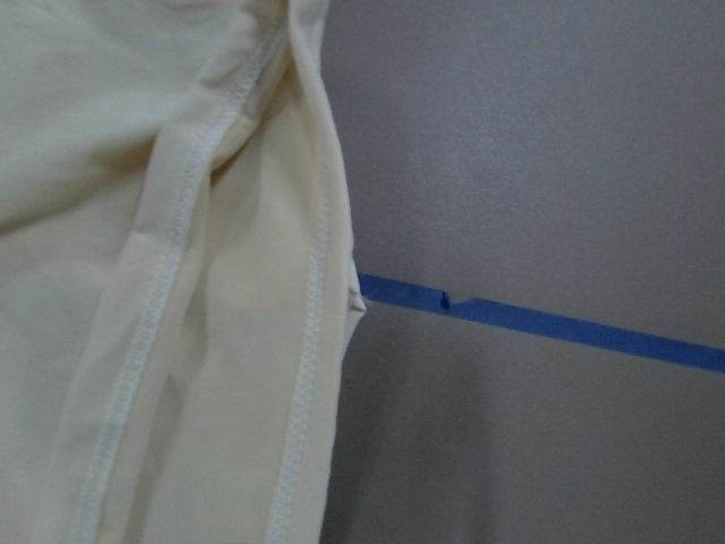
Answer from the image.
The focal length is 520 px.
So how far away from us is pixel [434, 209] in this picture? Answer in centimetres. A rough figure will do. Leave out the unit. 22
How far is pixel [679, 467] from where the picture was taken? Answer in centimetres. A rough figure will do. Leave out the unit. 21
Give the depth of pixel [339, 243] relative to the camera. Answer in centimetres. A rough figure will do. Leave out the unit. 19
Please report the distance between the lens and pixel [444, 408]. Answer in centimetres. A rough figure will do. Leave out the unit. 20
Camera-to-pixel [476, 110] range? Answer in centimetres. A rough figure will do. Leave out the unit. 23
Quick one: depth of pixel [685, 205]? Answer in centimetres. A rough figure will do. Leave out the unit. 24
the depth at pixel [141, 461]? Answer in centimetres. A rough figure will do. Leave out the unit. 17
